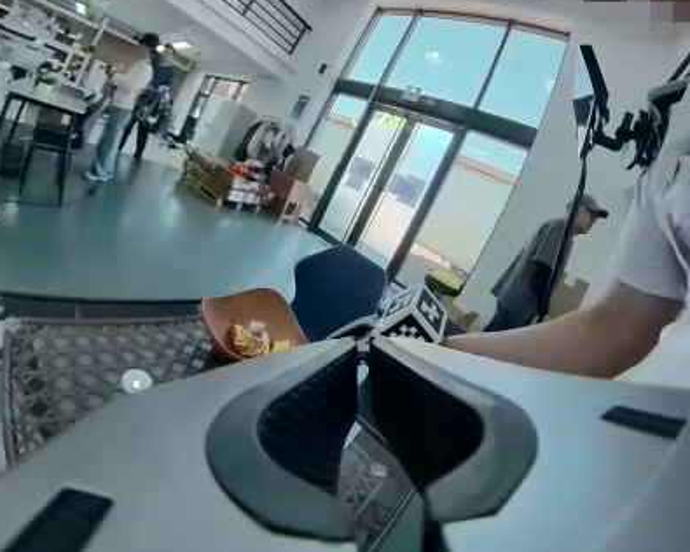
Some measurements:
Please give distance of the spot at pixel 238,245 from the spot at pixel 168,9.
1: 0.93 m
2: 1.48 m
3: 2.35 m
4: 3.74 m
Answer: 4
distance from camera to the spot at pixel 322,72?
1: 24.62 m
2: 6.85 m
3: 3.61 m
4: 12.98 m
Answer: 3
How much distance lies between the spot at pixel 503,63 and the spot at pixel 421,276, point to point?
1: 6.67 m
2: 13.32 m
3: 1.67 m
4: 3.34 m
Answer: 4
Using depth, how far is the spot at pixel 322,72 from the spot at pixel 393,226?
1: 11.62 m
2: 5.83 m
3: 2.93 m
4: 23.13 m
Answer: 3
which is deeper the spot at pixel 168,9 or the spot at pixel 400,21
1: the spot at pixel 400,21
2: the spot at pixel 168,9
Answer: 1
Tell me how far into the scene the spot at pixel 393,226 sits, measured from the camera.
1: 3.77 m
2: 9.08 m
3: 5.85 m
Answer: 1
